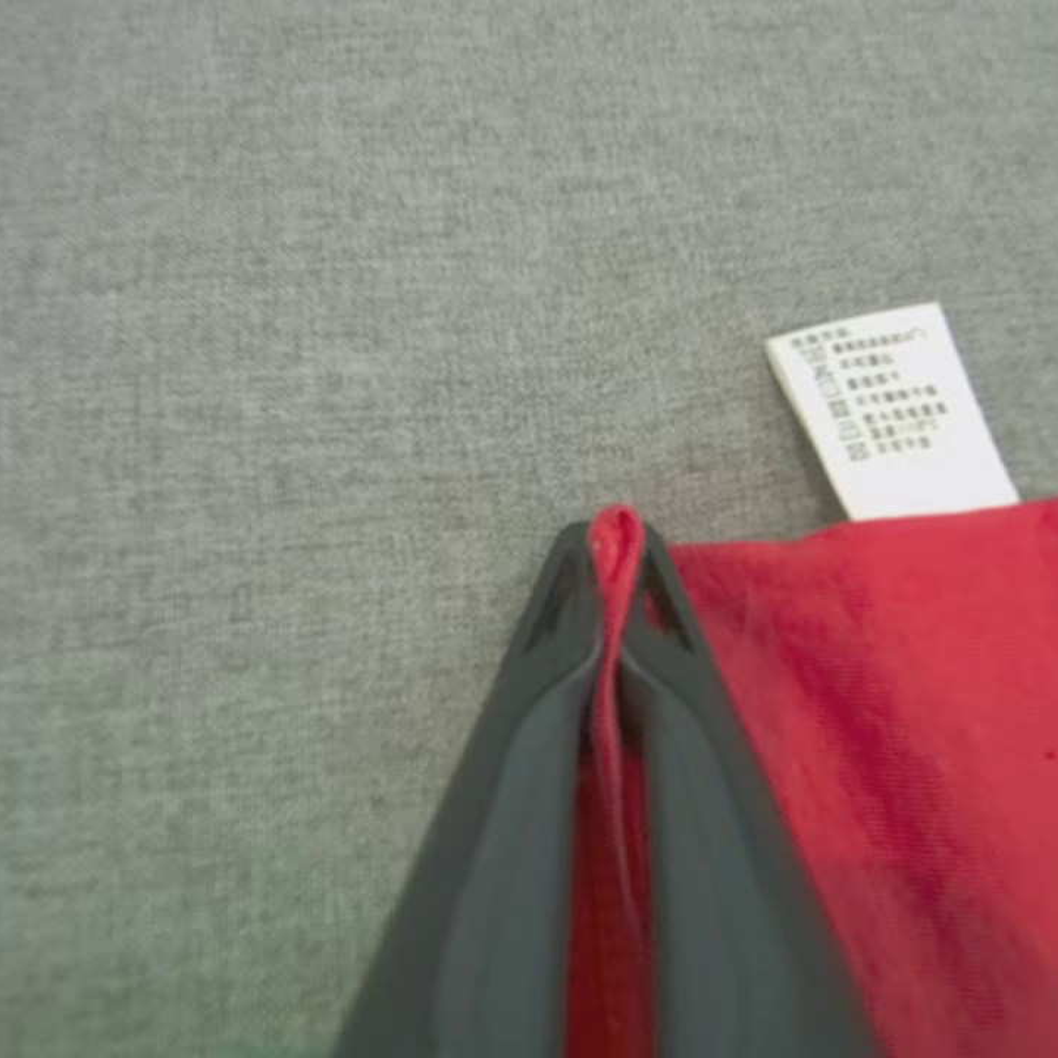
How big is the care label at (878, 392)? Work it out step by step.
Real size ≈ 2.9 cm
Endpoints: (848, 319), (930, 514)
Size in the image = √((930 − 848)² + (514 − 319)²) = 212 px
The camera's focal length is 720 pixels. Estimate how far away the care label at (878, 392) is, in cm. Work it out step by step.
Depth = focal length × real size ÷ size in the image = 720 × 2.9 ÷ 212 = 9.8 cm
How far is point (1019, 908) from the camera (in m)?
0.080
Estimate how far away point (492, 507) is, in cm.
9.0
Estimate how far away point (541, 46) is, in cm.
11.2
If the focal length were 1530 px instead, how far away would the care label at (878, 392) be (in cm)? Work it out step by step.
Depth = focal length × real size ÷ size in the image = 1530 × 2.9 ÷ 212 = 20.9 cm
